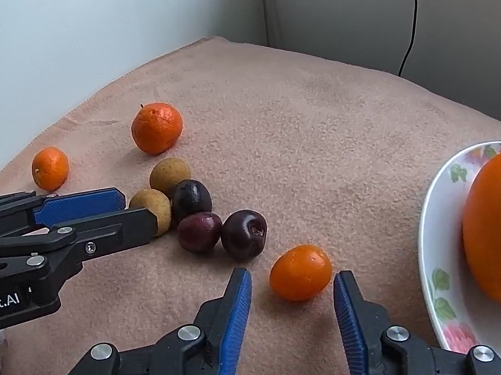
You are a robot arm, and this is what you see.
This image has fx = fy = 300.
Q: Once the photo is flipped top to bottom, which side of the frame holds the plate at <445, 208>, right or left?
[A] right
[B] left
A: [A]
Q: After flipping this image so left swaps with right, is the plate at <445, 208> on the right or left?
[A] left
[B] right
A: [A]
